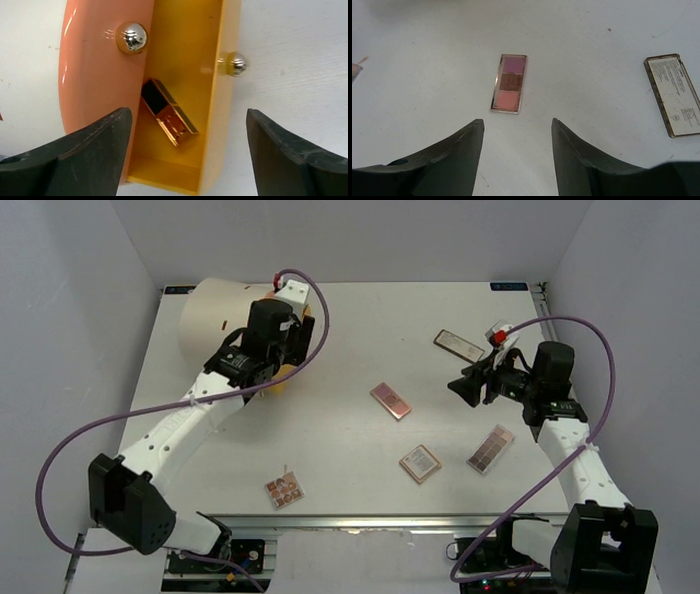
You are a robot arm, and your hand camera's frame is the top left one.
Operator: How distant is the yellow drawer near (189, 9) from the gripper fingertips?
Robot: Looks like 6.9in.
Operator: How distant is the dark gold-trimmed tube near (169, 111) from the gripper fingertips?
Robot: Looks like 4.5in.
